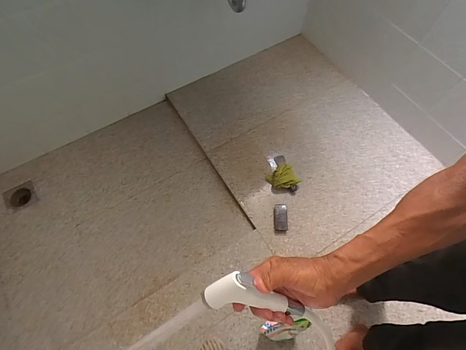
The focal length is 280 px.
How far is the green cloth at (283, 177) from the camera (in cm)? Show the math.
Opposite edges: (268, 182), (292, 166)
True span ≈ 12.1 cm
Apparent span = √((292 − 268)² + (182 − 166)²) = 29 px
Depth = focal length × true span / apparent span = 280 × 12.1 / 29 = 116.8 cm
